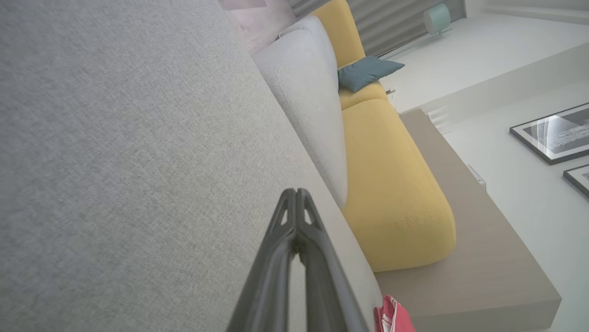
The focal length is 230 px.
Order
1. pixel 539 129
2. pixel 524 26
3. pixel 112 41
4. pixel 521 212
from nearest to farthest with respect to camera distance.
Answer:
pixel 112 41, pixel 521 212, pixel 539 129, pixel 524 26

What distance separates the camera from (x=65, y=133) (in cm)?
11.8

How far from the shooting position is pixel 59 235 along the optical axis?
10.7cm

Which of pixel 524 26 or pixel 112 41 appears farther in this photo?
pixel 524 26

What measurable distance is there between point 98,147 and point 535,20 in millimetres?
3389

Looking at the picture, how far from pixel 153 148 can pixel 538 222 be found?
5.060 ft

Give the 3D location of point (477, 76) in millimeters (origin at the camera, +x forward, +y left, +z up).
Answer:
(1729, -1461, 796)

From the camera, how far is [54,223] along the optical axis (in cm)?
10.6

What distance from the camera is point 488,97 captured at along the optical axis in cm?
170.4

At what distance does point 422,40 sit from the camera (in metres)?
3.011

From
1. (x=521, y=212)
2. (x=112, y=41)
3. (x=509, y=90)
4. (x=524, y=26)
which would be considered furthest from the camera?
(x=524, y=26)

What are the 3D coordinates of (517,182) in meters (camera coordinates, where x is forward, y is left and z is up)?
(1.214, -1.259, -0.037)

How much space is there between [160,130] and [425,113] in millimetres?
2096

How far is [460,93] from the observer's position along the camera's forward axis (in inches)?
67.55

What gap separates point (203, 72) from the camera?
23.8 cm

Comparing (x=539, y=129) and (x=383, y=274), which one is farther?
(x=539, y=129)

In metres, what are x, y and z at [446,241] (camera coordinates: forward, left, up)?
(0.794, -0.545, -0.236)

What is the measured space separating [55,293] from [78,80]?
12.0 centimetres

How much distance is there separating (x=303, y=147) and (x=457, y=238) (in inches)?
33.89

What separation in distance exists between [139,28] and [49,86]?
0.328 feet

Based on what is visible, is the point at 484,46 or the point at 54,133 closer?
the point at 54,133

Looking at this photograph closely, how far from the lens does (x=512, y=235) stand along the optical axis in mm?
824

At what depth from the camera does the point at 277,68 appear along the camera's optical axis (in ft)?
2.024
